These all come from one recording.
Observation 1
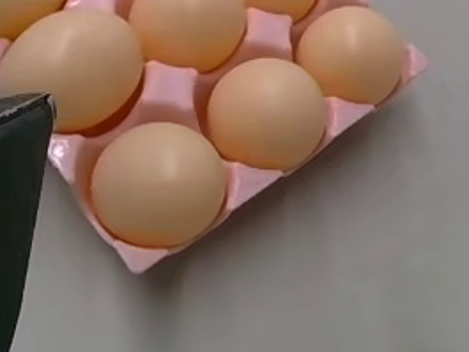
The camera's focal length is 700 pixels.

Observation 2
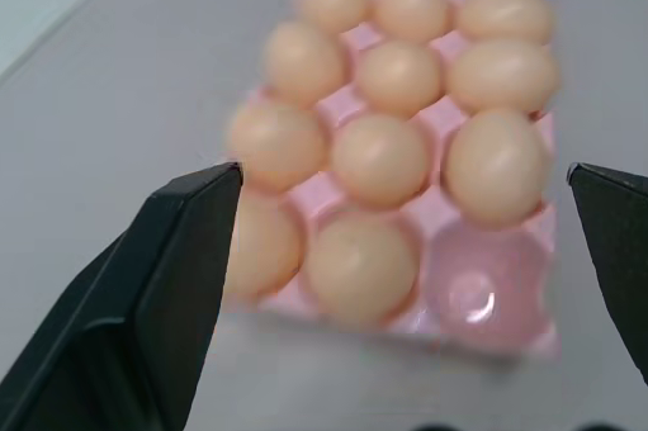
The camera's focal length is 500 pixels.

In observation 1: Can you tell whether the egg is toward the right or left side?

Left.

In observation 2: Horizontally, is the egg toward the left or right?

Right.

